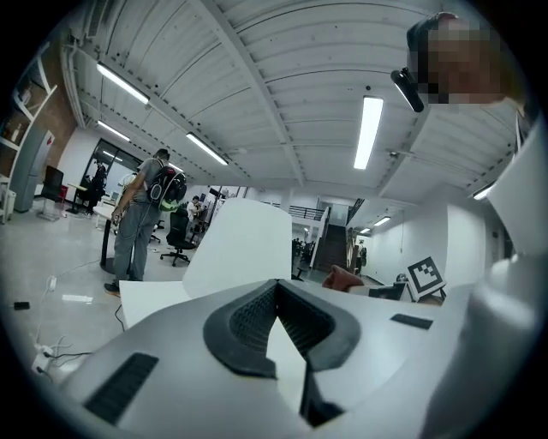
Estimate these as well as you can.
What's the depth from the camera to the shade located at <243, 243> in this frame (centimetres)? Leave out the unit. 18.9
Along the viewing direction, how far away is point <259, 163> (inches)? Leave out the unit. 133.2
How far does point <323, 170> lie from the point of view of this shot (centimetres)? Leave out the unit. 288.7
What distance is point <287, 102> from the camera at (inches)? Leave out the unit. 58.5
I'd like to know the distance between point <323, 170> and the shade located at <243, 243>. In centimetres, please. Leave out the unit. 318.5
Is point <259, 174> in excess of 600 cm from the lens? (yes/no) No
